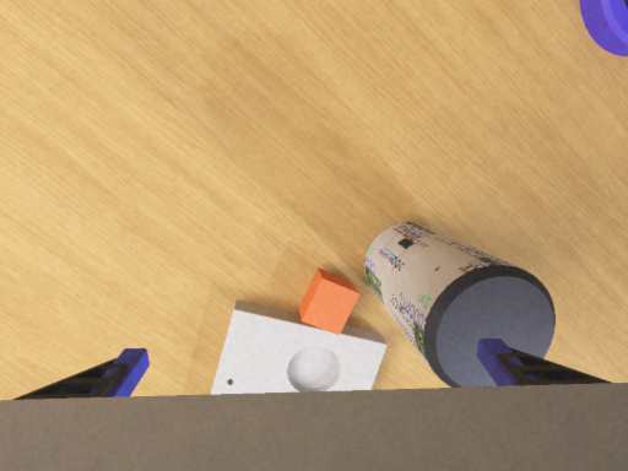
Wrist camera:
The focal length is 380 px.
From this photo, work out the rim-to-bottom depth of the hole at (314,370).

0.8 cm

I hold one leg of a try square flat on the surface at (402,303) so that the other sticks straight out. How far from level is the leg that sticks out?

0°

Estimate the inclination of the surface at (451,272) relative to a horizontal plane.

90°

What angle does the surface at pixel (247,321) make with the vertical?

90°

